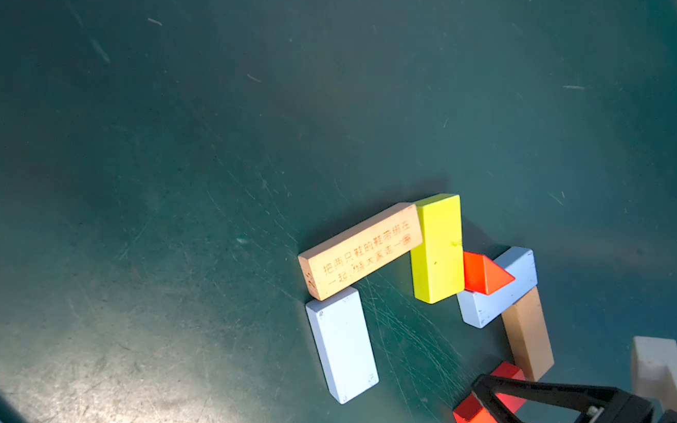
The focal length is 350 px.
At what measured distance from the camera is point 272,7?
0.171m

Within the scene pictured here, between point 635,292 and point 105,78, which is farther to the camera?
point 635,292

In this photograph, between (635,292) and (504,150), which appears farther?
(635,292)

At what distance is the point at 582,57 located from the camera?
0.293 metres

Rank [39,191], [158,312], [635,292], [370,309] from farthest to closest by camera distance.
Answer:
[635,292] → [370,309] → [158,312] → [39,191]

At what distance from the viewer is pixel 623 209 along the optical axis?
349 mm

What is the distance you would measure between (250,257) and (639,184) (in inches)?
14.10

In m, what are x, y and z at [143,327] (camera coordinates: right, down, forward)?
(-0.096, 0.053, 0.154)

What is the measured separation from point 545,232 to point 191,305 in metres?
0.271

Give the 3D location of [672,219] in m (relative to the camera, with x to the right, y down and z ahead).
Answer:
(0.316, 0.009, 0.394)

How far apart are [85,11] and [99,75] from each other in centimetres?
2.4

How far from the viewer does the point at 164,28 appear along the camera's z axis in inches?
5.76

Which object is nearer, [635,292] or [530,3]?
[530,3]

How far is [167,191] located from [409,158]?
14.3 centimetres

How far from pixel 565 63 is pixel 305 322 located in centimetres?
25.5

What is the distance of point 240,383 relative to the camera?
0.603 ft

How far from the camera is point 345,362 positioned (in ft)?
0.659

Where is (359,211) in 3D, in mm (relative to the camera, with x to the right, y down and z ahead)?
(11, 1, 210)

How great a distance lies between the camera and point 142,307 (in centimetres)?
15.3

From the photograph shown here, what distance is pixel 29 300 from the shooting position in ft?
0.422

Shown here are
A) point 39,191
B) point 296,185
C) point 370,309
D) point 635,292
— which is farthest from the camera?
point 635,292

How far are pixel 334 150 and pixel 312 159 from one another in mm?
14

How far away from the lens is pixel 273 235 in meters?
0.184
